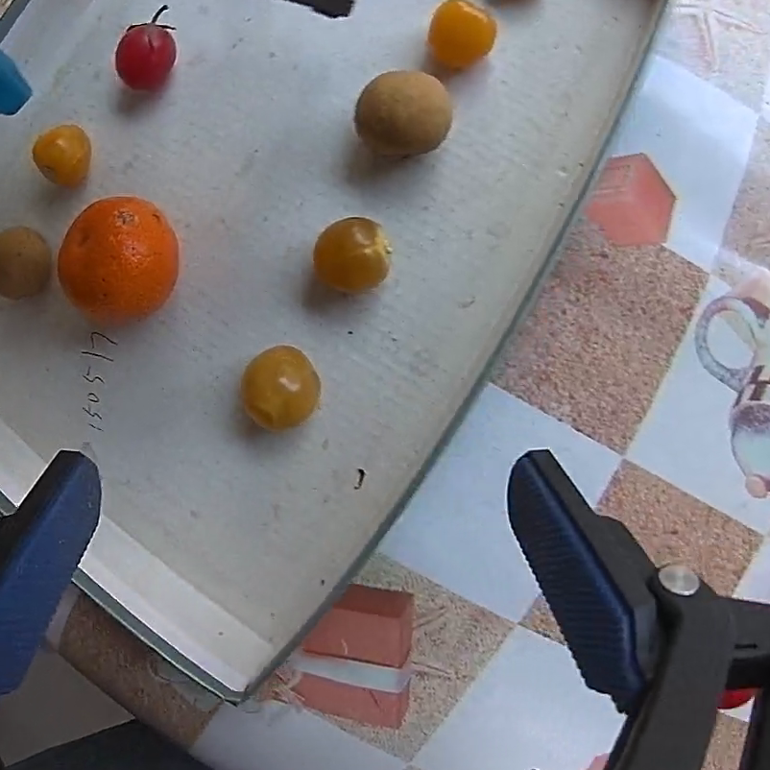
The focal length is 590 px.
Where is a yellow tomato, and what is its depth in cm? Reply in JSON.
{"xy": [280, 386], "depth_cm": 16.2}
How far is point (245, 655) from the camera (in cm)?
16.2
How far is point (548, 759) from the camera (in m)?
0.144
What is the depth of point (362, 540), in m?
0.168
